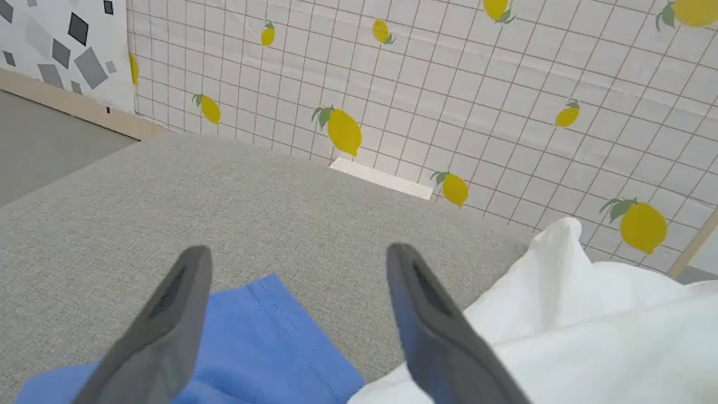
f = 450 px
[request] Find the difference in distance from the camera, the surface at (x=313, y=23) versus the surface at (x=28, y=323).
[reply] 69.3 centimetres
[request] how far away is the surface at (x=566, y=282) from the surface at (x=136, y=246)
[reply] 31.3 centimetres
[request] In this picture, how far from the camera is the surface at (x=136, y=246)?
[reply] 30.7 centimetres
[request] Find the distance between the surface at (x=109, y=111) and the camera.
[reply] 118.6 centimetres
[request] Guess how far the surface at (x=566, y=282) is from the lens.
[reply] 34.0 centimetres
